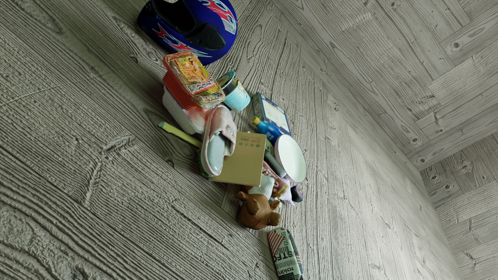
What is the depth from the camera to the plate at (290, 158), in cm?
132.2
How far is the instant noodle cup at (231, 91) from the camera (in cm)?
129.5
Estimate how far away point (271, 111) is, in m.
1.474
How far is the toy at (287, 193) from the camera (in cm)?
124.6
